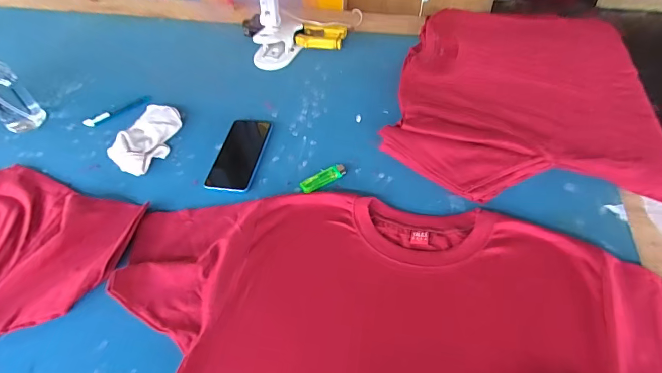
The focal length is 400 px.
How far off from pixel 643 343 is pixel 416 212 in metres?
0.307

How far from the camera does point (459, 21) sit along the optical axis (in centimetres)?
89.2

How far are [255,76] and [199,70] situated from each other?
0.433ft

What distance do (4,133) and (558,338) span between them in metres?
0.980

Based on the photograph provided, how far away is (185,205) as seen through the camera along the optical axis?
2.067 feet

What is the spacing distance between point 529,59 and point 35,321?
3.082 feet

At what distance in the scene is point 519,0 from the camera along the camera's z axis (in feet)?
7.271

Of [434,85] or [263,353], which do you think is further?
[434,85]

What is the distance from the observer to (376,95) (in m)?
0.788

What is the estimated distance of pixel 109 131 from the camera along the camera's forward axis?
768 millimetres

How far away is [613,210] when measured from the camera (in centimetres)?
58.3

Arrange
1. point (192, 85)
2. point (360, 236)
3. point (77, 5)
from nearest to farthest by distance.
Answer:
point (360, 236) → point (192, 85) → point (77, 5)

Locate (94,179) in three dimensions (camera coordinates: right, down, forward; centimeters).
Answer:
(-40.3, -1.2, 67.9)

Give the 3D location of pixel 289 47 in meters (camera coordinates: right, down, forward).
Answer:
(-0.092, -0.310, 0.884)

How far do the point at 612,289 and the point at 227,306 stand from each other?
49.2 centimetres

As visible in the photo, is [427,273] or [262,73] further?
[262,73]

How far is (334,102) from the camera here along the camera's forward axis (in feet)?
2.578

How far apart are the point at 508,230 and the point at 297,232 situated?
0.302 metres

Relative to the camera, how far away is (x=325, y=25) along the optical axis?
90.0cm

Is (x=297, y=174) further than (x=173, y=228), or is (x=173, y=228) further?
(x=297, y=174)

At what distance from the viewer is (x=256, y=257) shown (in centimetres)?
55.9

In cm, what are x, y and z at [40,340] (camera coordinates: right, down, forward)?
(-36.2, 19.2, 50.0)

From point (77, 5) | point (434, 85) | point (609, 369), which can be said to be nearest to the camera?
point (609, 369)
